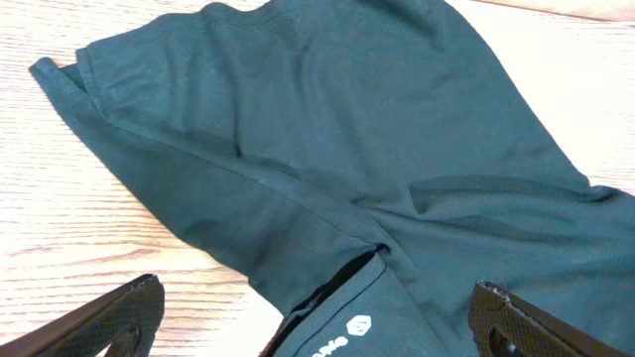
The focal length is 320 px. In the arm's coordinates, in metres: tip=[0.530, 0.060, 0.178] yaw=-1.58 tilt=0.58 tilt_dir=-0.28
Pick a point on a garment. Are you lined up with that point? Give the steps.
Garment: at (316, 129)
Going straight down, the gripper lands at: (280, 240)
Error right in the picture ≈ 0.030 m
Error up in the picture ≈ 0.097 m
Picture right, in the arm's axes = (cos(yaw), sin(yaw)) = (cos(-1.58), sin(-1.58)) = (-0.009, -1.000)
Picture up, in the arm's axes = (-sin(yaw), cos(yaw)) = (1.000, -0.009)
Move = error right × picture right + error up × picture up = 0.030 × (-0.009, -1.000) + 0.097 × (1.000, -0.009) = (0.097, -0.031) m
Goal = tip + move = (0.530, 0.060) + (0.097, -0.031) = (0.627, 0.029) m
Distance to move = √(0.097² + (-0.031)²) = 0.102 m
Lined up (within 0.02 m)? 0.102 ≥ 0.02, so no
